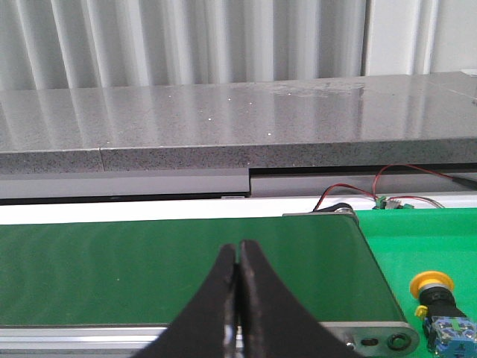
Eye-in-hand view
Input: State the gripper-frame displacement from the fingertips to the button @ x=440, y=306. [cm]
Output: 17.2 cm to the right, then 15.1 cm down, then 16.2 cm forward
